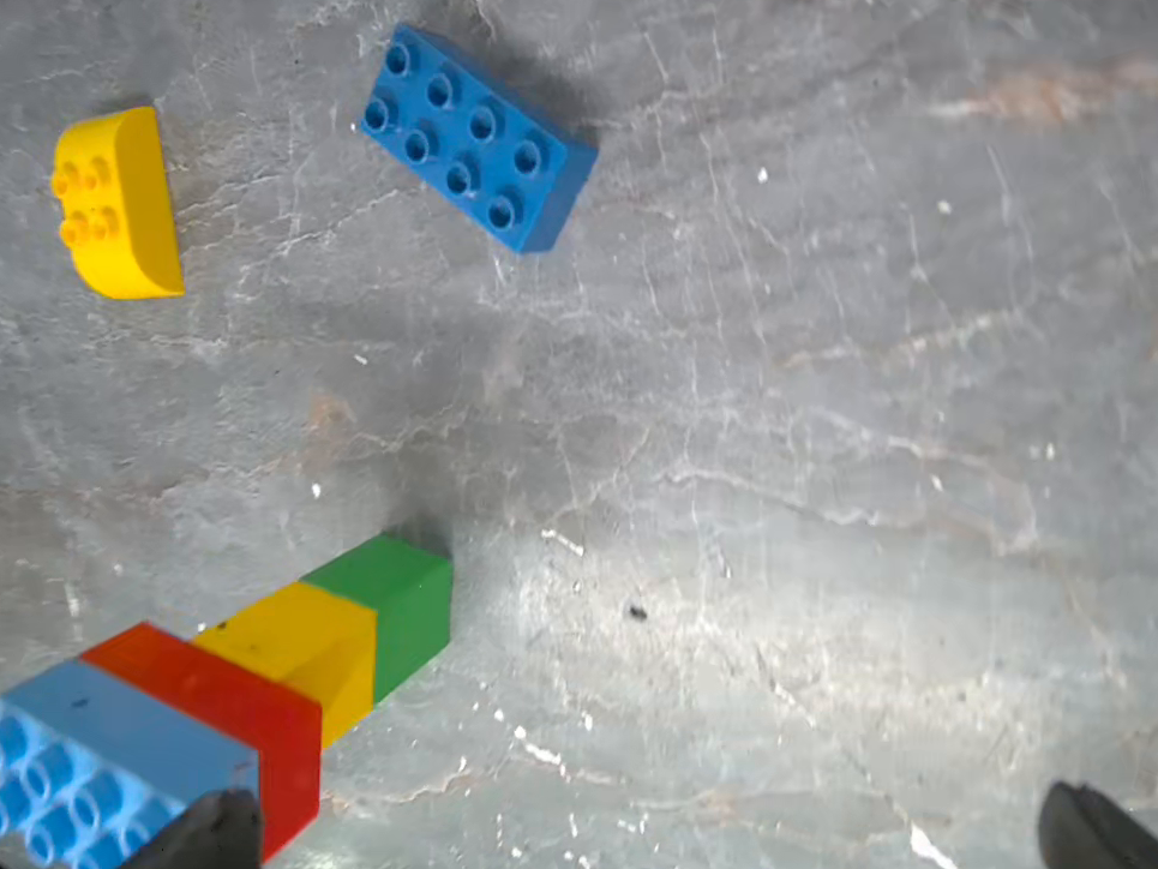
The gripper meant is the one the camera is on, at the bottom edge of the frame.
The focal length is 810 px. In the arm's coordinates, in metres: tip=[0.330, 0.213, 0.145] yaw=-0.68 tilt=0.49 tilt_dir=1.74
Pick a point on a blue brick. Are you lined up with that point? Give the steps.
Blue brick: at (481, 148)
Spot straight below the gripper: (846, 501)
Error right in the image ≈ -0.100 m
Error up in the image ≈ 0.089 m
Image right, in the arm's axes = (cos(yaw), sin(yaw)) = (cos(-0.68), sin(-0.68)) = (0.778, -0.629)
Image up, in the arm's axes = (-sin(yaw), cos(yaw)) = (0.629, 0.778)
Move = error right × image right + error up × image up = -0.100 × (0.778, -0.629) + 0.089 × (0.629, 0.778) = (-0.022, 0.132) m
Goal = tip + move = (0.330, 0.213) + (-0.022, 0.132) = (0.308, 0.345) m
Length of the move = √((-0.022)² + 0.132²) = 0.134 m
Lined up (within 0.02 m)? 0.134 ≥ 0.02, so no
